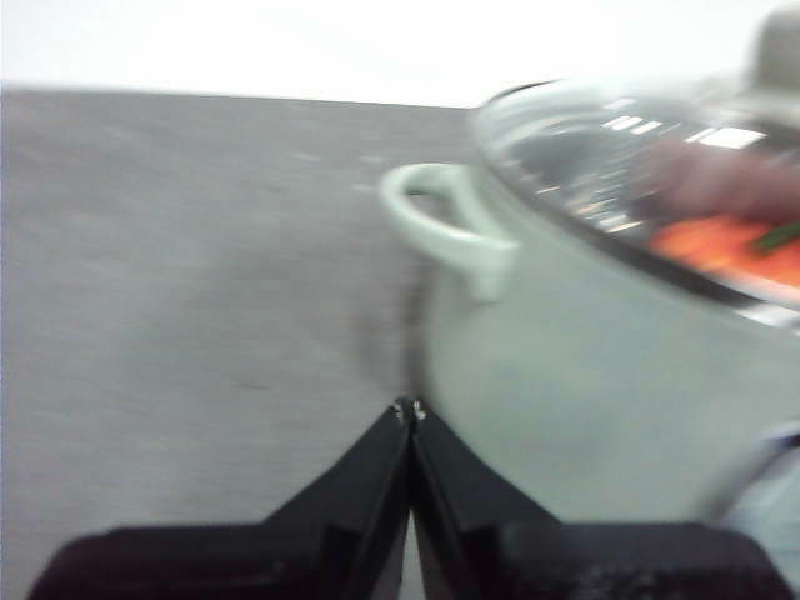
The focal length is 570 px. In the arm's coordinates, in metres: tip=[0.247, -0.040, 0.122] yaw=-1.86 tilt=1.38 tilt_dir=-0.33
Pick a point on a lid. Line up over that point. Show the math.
Lid: pixel (676, 178)
Going straight down, the gripper lands: below the image
Gap right in the image ≈ 0.156 m
Gap up in the image ≈ 0.216 m
Image right, in the arm's axes = (cos(yaw), sin(yaw)) = (cos(-1.86), sin(-1.86)) = (-0.285, -0.958)
Image up, in the arm's axes = (-sin(yaw), cos(yaw)) = (0.958, -0.285)
Move = gap right × image right + gap up × image up = 0.156 × (-0.285, -0.958) + 0.216 × (0.958, -0.285) = (0.162, -0.211) m
New position = tip + move = (0.247, -0.040) + (0.162, -0.211) = (0.409, -0.251) m
Length of the move = √(0.162² + (-0.211)²) = 0.266 m
Already lined up (within 0.02 m)? 0.266 ≥ 0.02, so no
